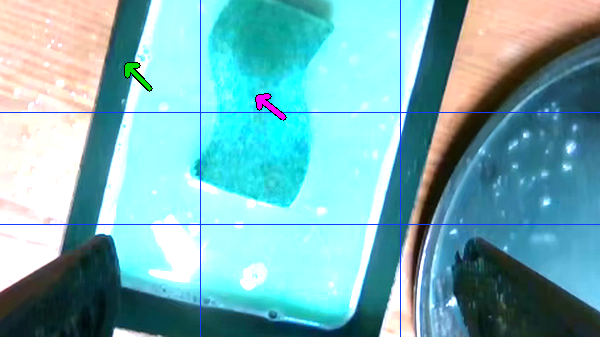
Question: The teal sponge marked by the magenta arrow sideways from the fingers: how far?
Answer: Left: 17 millimetres

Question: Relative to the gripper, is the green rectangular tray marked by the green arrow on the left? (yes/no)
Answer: Yes

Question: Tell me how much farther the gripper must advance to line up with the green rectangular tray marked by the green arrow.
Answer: 175 millimetres

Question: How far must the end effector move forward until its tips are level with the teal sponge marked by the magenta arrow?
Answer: 157 millimetres

